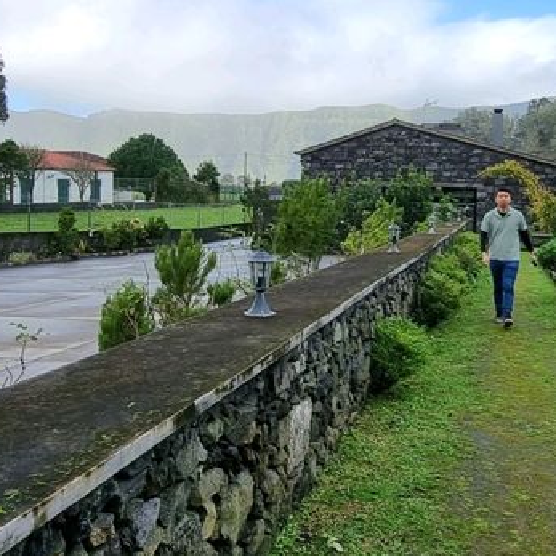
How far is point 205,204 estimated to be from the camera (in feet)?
149

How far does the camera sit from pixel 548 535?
3544 millimetres

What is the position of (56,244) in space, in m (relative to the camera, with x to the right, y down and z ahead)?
(-5.46, -0.88, 20.00)

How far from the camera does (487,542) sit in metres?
3.49

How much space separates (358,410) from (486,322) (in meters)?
4.31

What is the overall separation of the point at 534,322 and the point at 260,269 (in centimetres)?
596

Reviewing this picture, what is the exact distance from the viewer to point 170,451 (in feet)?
7.72

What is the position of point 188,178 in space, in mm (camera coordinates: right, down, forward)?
(-6236, -7031, 54964)

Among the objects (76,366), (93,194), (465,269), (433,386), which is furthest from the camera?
(93,194)

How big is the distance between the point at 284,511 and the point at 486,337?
5.28 meters

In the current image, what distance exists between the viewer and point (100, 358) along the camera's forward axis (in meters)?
3.24

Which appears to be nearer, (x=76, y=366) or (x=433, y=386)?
(x=76, y=366)

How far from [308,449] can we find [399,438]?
115cm

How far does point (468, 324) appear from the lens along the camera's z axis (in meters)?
9.20

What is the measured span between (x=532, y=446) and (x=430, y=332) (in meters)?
3.92

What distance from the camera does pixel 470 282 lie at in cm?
1154

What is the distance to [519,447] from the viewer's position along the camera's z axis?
15.7 feet

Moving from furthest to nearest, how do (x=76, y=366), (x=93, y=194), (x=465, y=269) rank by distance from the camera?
(x=93, y=194) → (x=465, y=269) → (x=76, y=366)

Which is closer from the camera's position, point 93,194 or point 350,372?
point 350,372

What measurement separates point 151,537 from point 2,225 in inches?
904

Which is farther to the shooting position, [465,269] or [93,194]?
[93,194]

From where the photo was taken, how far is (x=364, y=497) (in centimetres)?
404

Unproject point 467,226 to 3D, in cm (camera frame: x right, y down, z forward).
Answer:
(570, -153, 2286)
